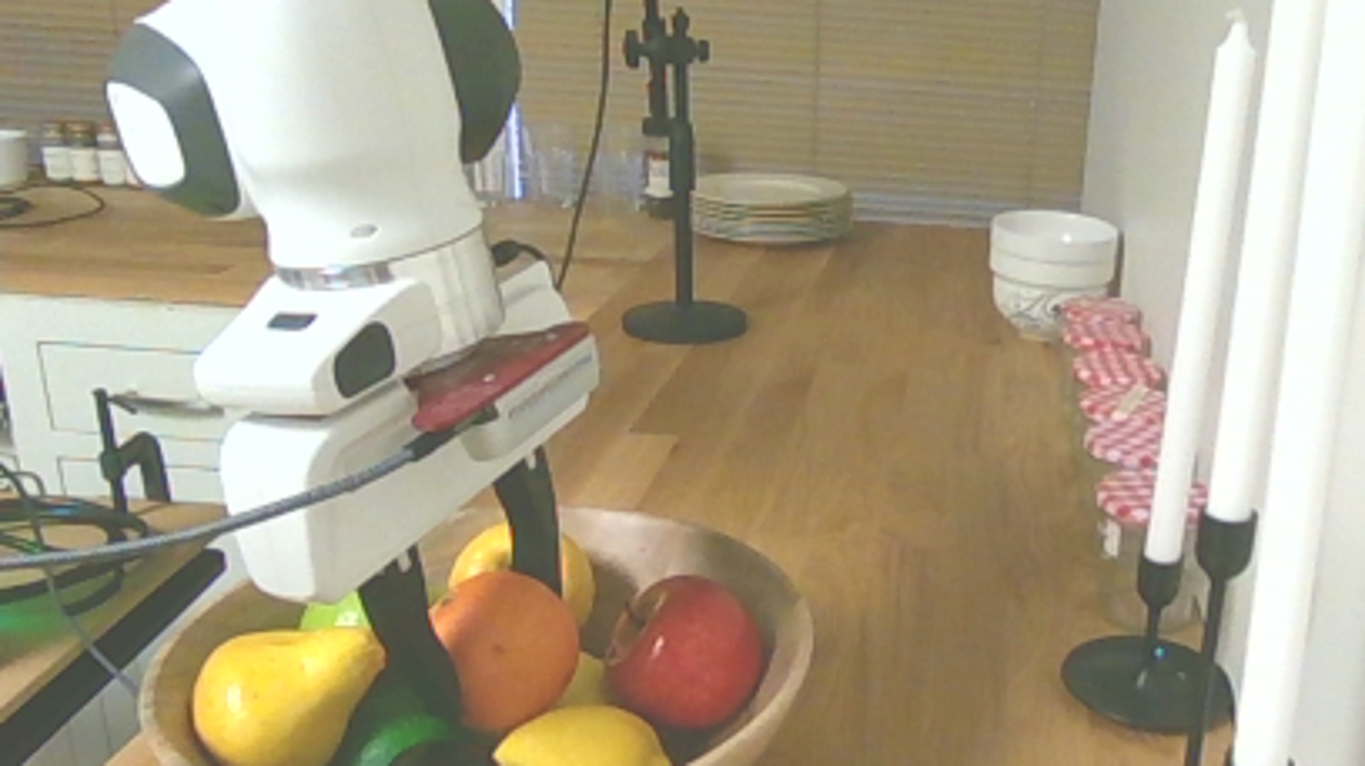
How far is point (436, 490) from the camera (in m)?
0.577
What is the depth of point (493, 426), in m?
0.609
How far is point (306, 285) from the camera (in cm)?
52.8
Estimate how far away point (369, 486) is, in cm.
54.2
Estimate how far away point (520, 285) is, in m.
0.630
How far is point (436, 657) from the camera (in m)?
0.594
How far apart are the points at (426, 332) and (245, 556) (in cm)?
11.2
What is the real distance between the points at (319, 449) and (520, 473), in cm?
14.2
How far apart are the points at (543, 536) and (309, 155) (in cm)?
23.2
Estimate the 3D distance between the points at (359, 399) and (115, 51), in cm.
18.7
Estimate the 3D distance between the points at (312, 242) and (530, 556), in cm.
20.8
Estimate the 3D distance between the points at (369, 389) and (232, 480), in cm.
6.1
